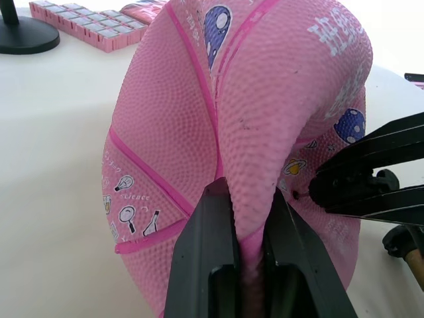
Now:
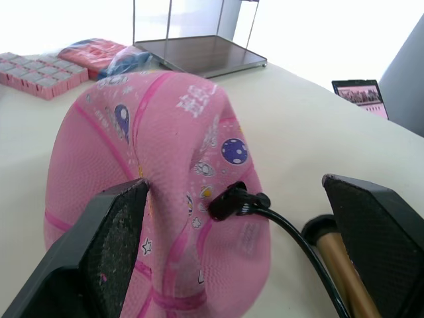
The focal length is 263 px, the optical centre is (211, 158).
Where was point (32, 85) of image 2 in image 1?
[94, 34]
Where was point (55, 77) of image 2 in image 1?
[116, 29]
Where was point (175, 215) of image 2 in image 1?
moved
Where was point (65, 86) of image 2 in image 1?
[125, 41]
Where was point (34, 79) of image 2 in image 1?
[97, 29]
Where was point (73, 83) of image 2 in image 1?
[133, 39]
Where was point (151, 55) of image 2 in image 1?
hidden
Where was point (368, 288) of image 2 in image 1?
on the gripper
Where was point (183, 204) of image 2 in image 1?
moved
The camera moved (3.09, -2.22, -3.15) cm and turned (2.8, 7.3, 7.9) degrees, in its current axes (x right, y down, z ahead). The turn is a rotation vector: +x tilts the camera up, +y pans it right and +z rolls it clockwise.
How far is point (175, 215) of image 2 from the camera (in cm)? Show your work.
Match in image 1: it moved, so can't triangulate
Depth by eye ~ 10.2 cm
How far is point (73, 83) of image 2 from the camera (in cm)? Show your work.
Match in image 1: (133, 39)
Lens distortion: small
Without the rotation = (133, 39) rotated by (-2.8, -7.3, -7.9) degrees = (81, 63)
Disparity in y = 63 - 83 = -20 px
Pixels from centre = 63 - 158 = -95 px
Depth = (focal length * move down - pixels from centre * move ahead) / disparity = (263 * (-2.22) - (-95) * (-3.15)) / (-20) = (-583.86 - 299.25) / (-20) = -883.11 / (-20) = 44.2 cm
